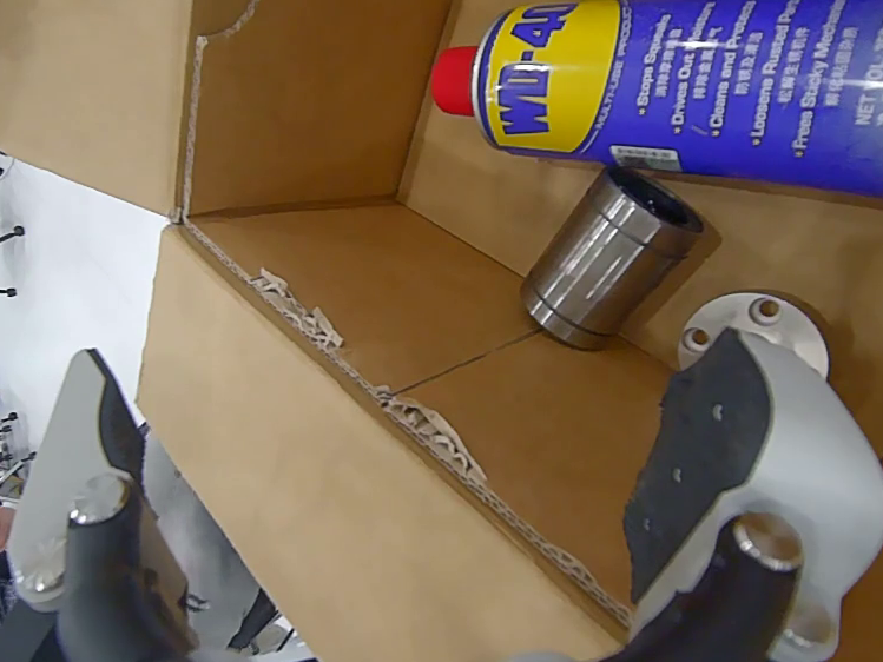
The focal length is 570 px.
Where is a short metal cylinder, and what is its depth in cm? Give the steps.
Pixel: (606, 262)
Edges: (538, 326), (667, 191)
Apparent size = sqrt((667 - 538)^2 + (326 - 191)^2) = 187 px
True size: about 8.4 cm
Distance from the camera = focal length * true size / apparent size = 570 * 8.4 / 187 = 25.6 cm
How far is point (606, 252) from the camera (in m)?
0.24
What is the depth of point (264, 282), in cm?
24.0
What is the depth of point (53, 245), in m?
2.57
